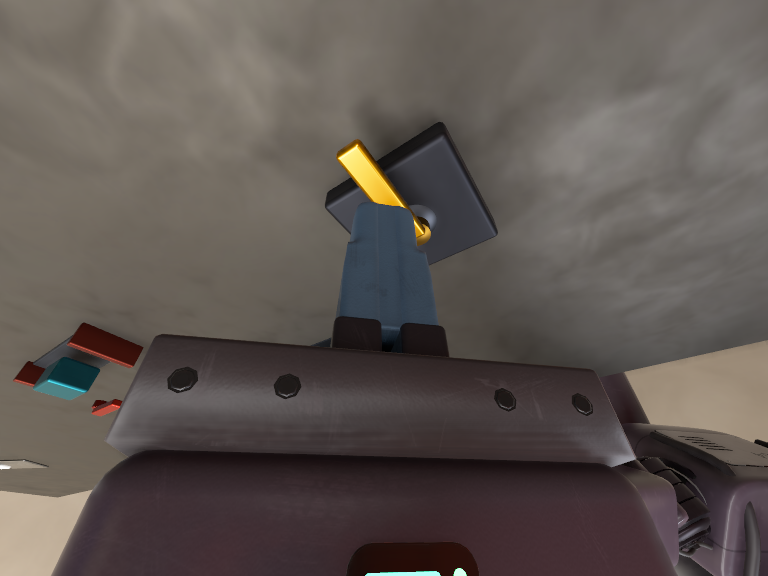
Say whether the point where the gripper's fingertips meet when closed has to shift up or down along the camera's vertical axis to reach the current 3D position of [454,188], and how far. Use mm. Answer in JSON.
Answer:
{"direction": "up", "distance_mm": 52}

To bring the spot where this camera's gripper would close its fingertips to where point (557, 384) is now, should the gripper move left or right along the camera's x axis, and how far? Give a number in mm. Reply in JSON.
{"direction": "right", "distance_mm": 41}

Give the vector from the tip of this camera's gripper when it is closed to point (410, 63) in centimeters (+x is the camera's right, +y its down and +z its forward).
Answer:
(1.8, -11.1, 6.0)

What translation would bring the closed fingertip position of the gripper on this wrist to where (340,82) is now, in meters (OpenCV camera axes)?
(-0.023, -0.105, 0.068)

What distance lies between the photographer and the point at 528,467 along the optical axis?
0.061 m

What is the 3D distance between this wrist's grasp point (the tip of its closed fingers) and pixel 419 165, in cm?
11.2

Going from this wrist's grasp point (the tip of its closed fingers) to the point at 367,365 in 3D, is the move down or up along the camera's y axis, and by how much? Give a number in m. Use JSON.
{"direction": "down", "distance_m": 0.033}

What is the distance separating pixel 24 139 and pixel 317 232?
0.663ft

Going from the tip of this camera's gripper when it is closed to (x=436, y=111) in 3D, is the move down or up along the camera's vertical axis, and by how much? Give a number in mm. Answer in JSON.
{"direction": "up", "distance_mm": 94}

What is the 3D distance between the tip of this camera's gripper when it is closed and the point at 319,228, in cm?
16.4

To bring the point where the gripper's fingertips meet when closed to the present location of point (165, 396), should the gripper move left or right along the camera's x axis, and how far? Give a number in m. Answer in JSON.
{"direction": "left", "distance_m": 0.034}

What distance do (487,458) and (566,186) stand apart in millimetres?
248

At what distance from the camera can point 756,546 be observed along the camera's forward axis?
1.579 ft

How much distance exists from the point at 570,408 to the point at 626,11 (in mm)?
216

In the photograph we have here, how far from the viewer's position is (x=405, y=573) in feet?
0.151

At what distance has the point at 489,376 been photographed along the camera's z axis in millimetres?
71

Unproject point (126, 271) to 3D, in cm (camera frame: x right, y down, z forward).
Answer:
(-25.0, -1.6, 32.3)

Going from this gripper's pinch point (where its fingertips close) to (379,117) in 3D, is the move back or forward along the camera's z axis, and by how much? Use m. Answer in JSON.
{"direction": "forward", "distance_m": 0.083}

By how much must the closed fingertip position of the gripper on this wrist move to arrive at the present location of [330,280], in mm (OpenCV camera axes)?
(-50, 10, 202)

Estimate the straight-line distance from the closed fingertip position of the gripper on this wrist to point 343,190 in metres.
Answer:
0.124
